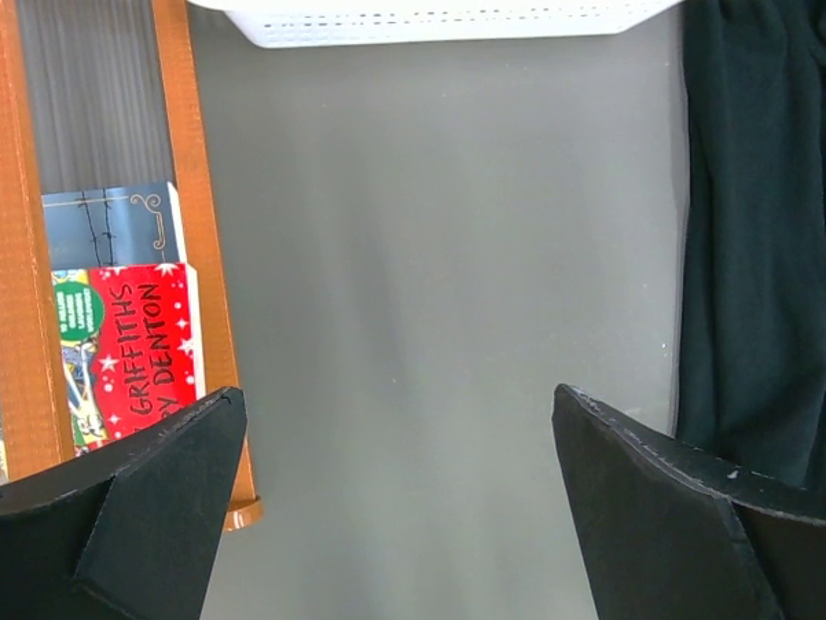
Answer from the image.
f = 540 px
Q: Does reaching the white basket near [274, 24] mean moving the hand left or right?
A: Left
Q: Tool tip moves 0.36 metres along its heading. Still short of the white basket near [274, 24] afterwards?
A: Nope
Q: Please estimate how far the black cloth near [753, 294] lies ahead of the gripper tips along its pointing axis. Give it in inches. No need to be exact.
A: 7 inches
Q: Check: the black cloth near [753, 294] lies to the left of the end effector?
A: Nope
